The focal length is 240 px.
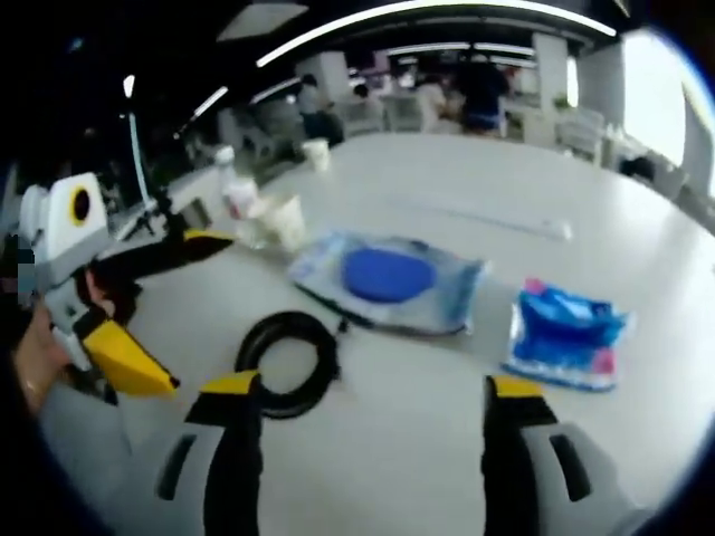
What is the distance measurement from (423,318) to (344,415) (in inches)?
4.27

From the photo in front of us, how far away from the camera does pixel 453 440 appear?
133 mm

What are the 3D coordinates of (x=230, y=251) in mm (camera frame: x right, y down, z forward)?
(-255, -38, 388)

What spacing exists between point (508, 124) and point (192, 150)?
561.3cm

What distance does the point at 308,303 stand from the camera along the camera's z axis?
26.1 centimetres

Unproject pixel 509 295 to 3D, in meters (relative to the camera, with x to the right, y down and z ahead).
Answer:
(0.149, 0.025, 0.217)

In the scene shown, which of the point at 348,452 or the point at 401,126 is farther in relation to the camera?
the point at 401,126

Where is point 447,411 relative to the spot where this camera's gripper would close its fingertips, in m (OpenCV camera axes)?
(0.049, 0.051, 0.024)

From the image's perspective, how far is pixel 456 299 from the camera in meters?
0.211

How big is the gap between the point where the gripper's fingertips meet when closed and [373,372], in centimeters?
6.8

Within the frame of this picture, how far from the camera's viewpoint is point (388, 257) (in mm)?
276

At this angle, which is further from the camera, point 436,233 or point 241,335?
point 436,233

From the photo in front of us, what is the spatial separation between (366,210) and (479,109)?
2.096m

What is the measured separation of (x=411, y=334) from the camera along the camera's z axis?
210 mm

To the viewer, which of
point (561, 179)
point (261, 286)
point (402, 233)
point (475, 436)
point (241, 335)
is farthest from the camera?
point (561, 179)

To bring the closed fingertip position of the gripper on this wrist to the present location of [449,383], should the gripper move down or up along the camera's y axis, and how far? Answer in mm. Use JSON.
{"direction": "down", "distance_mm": 35}

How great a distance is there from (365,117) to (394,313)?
2.828 m

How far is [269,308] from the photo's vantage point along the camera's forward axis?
26.5 cm

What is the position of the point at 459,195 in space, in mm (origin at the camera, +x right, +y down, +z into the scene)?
(162, -135, 383)

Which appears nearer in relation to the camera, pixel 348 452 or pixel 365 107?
pixel 348 452

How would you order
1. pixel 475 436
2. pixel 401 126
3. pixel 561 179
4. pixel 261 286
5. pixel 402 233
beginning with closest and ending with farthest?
pixel 475 436
pixel 261 286
pixel 402 233
pixel 561 179
pixel 401 126

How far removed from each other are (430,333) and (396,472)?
0.126 meters

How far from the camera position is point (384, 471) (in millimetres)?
125

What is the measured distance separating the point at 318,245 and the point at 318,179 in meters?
0.344

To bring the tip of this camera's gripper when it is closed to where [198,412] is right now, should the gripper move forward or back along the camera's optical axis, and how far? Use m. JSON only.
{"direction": "back", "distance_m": 0.065}

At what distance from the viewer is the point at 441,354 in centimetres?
18.9

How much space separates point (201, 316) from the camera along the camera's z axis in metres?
0.276
